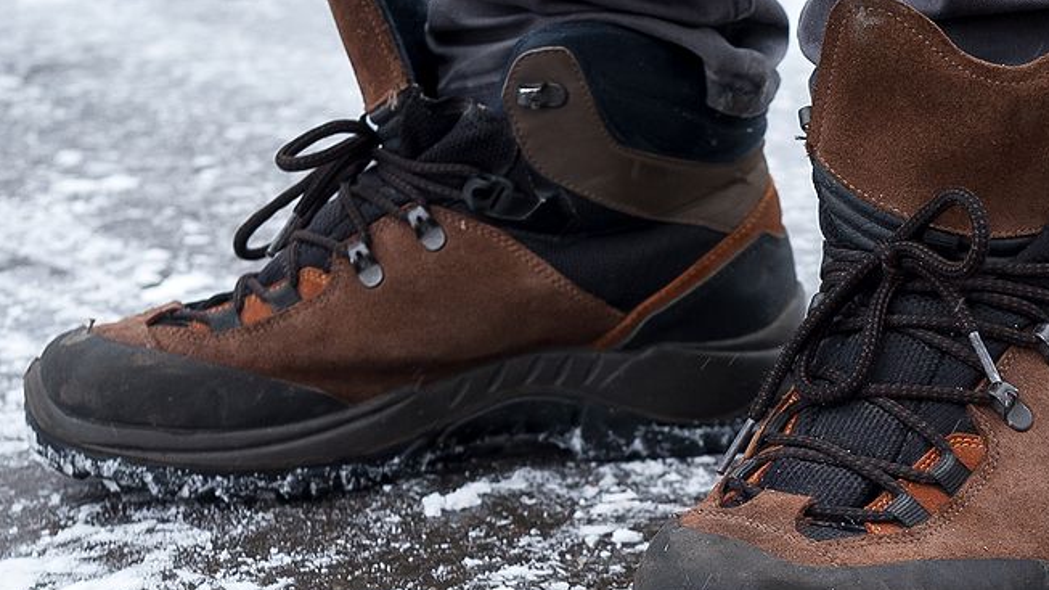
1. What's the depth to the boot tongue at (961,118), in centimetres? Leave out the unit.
95
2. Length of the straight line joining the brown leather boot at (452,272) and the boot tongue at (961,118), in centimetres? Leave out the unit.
24
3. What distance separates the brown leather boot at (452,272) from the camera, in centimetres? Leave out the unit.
110
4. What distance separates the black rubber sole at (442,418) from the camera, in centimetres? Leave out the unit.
113
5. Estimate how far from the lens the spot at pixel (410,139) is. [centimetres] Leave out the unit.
111
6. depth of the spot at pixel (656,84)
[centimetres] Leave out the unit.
110
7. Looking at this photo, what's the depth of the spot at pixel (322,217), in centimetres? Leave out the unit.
112
